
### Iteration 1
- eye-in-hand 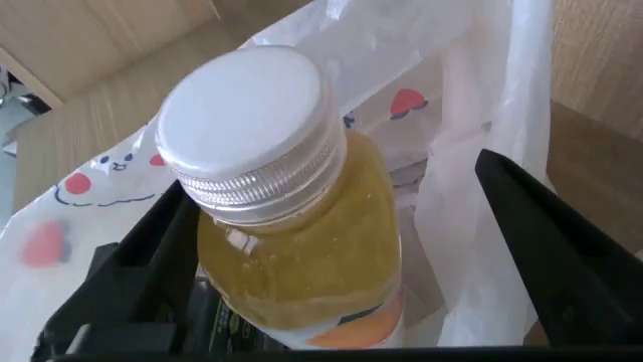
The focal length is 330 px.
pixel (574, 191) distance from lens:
21.7 centimetres

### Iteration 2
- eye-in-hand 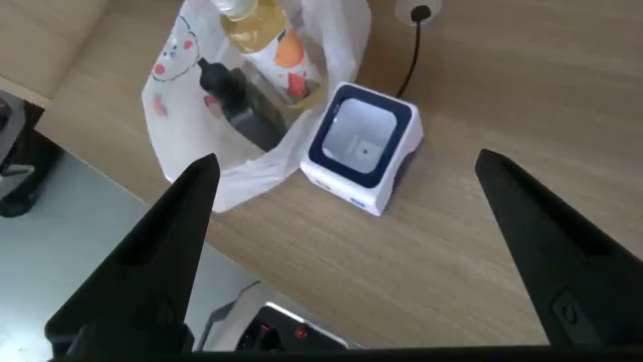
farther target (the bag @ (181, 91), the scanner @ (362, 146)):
the bag
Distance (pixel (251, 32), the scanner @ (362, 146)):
15.5 centimetres

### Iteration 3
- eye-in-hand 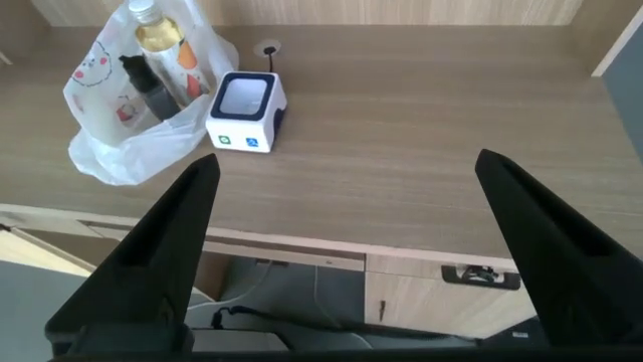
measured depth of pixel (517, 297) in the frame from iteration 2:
30.2 centimetres
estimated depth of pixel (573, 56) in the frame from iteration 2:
34.5 centimetres
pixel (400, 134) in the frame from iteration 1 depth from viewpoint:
22.3 centimetres
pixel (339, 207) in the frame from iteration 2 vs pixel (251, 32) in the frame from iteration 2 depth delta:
5.8 centimetres
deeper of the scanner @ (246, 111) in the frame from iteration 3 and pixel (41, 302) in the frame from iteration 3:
pixel (41, 302) in the frame from iteration 3
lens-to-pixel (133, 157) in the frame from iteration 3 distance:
46.7 centimetres
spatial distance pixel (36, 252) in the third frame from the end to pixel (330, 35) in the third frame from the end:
19.0 centimetres
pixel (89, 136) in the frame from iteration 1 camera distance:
38.7 centimetres
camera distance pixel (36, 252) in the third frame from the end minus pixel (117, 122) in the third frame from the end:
-22.0 centimetres
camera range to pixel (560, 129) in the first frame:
24.8 centimetres
